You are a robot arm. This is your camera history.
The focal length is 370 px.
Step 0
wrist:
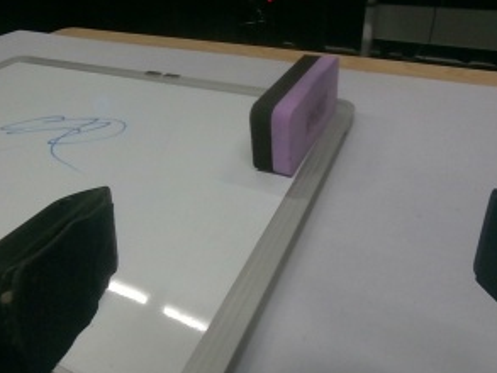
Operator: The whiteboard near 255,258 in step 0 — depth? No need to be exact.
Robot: 20 centimeters
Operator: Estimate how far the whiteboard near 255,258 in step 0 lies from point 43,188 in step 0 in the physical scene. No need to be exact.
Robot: 17 centimeters
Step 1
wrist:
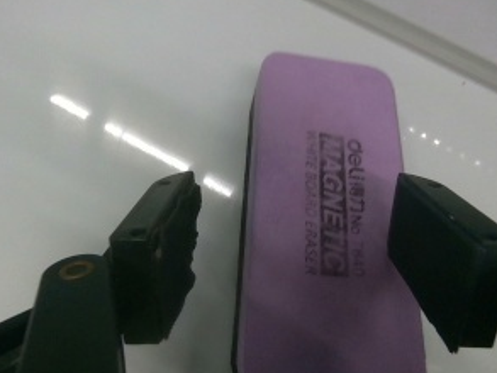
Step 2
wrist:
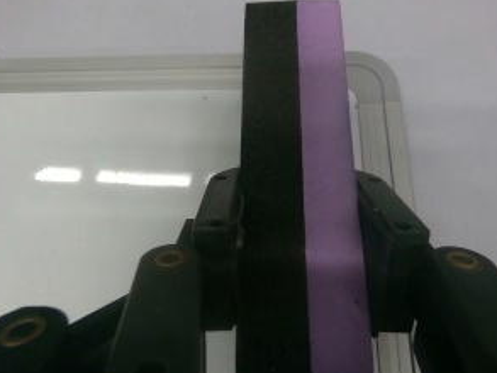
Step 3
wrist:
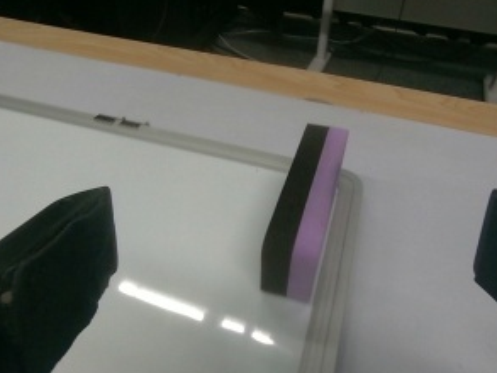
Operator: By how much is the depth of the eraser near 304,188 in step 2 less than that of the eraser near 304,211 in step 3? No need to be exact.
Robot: 10 centimeters
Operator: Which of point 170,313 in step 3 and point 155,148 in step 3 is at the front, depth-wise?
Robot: point 170,313 in step 3
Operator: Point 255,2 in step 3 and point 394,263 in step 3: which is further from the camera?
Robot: point 255,2 in step 3
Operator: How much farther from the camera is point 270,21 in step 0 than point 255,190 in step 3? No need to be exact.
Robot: 170 centimeters
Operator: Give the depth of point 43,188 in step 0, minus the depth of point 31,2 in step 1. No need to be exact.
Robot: 11 centimeters
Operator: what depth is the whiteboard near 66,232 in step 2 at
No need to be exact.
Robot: 14 centimeters
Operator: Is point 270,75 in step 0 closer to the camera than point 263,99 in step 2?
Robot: nope
